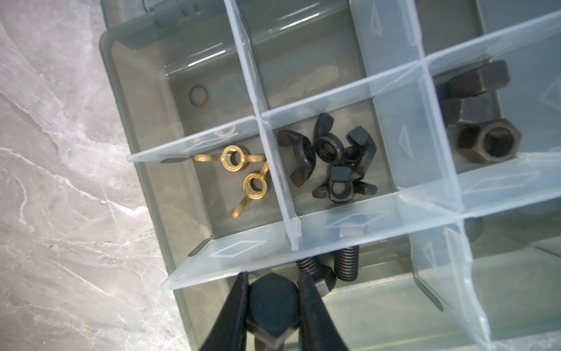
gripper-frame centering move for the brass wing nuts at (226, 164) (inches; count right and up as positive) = -1.4, 1.1
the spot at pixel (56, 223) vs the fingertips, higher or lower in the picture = higher
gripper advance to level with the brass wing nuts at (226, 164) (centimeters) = 6.5
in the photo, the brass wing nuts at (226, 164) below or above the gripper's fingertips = above
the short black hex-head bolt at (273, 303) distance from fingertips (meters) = 0.019
